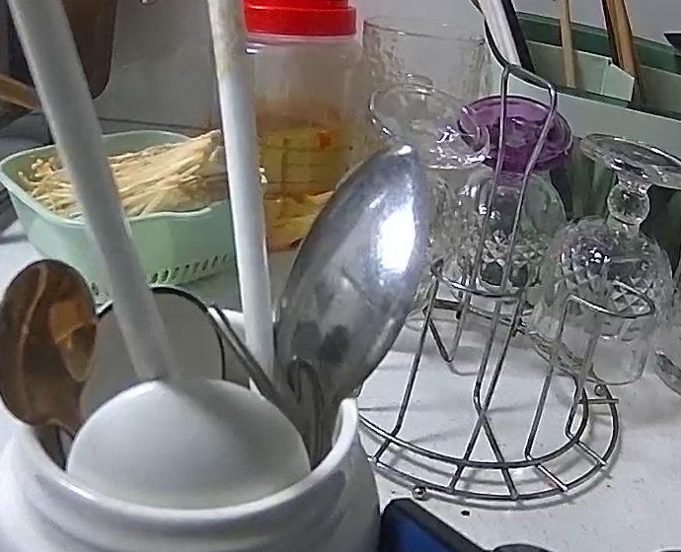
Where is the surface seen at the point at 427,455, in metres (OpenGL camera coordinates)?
(0.039, -0.076, -0.308)

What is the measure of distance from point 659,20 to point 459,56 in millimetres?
197

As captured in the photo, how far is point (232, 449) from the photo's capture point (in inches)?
4.11

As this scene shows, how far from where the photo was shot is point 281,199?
1.551ft

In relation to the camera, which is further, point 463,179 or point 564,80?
point 564,80

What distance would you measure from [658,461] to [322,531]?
288 mm

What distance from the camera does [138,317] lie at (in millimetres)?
98

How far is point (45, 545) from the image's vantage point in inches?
4.04

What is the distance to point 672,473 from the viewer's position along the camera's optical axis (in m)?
0.334

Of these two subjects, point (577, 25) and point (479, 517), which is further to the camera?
point (577, 25)

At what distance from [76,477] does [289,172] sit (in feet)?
1.236

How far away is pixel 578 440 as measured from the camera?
33.6 centimetres

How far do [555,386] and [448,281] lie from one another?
0.272ft

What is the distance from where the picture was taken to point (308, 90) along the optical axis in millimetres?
456

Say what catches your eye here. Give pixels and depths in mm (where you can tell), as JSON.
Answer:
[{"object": "basket", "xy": [130, 205]}, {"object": "glass rack", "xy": [495, 373]}, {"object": "utensil jar", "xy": [180, 550], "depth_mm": 99}]

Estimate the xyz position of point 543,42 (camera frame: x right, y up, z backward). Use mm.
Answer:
(147, 162, -483)

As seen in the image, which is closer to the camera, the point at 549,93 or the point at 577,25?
the point at 549,93

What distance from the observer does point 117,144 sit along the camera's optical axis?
0.474 meters
